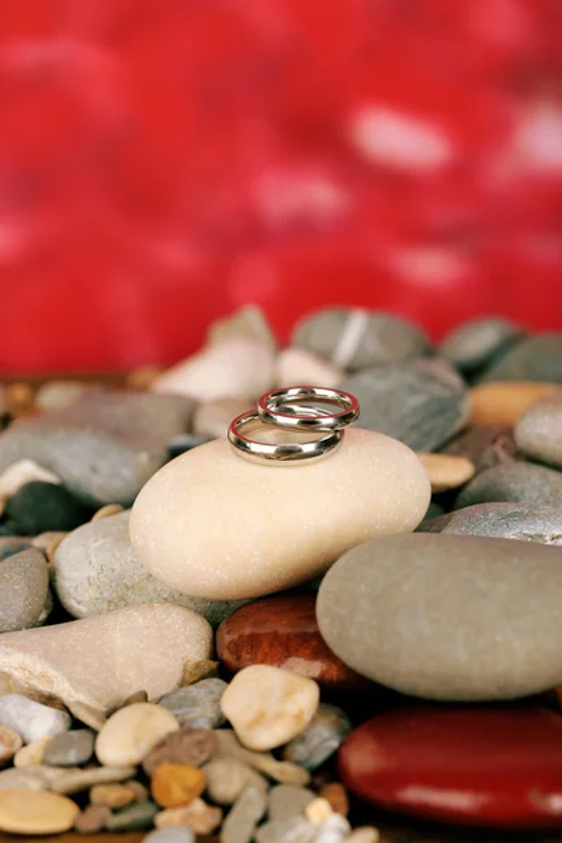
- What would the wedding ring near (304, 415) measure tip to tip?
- 2.2 centimeters
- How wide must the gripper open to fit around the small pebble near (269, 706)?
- 1.8 centimeters
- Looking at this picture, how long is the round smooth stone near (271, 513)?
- 6.0 centimeters
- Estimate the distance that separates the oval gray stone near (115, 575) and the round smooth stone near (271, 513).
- 4.7 centimeters
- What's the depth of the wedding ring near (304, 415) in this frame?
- 33.5 centimeters
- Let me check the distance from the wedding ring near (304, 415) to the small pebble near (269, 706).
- 7.1 centimeters
